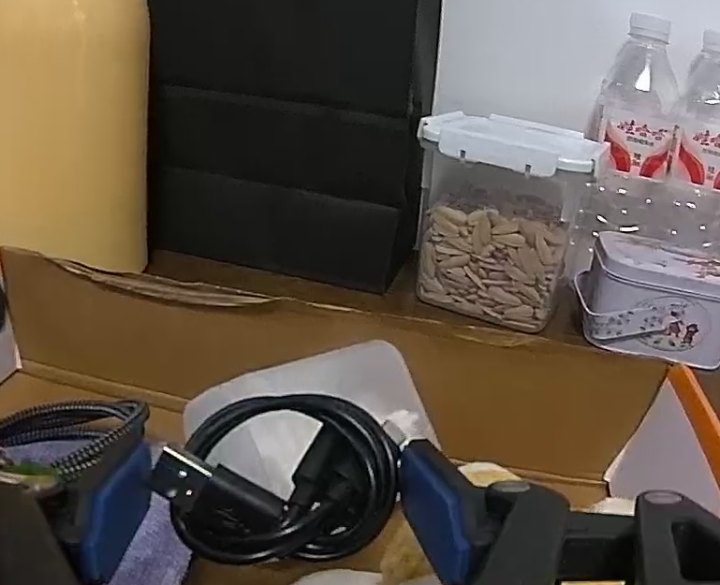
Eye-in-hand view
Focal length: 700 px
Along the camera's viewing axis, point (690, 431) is 10 in out.
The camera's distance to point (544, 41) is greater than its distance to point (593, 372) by 9 in.
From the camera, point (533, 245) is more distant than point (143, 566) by 10 in.
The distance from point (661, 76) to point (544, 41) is 4 in.
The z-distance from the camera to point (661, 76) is 19 in.
